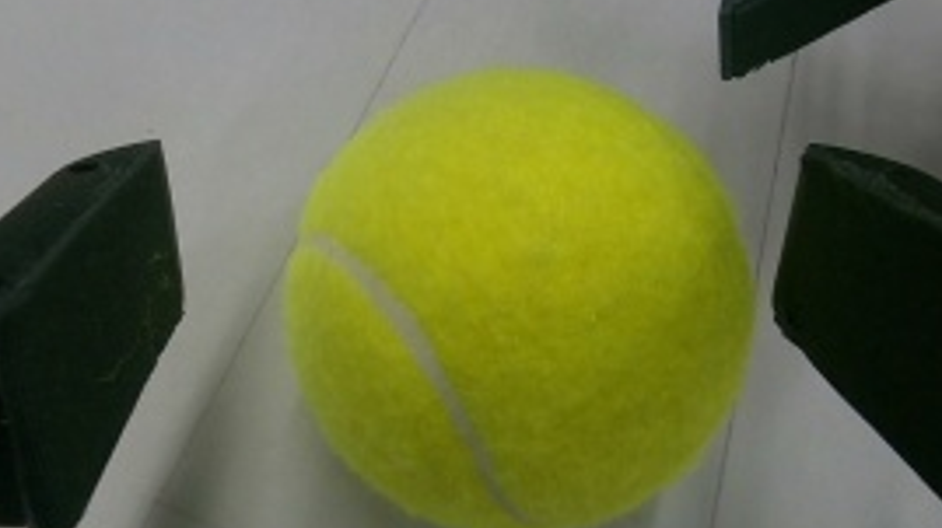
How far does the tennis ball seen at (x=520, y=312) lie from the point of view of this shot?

8.1cm

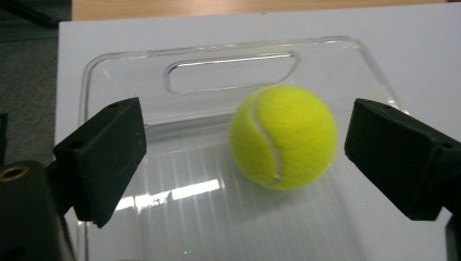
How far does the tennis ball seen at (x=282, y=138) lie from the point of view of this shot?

12.2cm

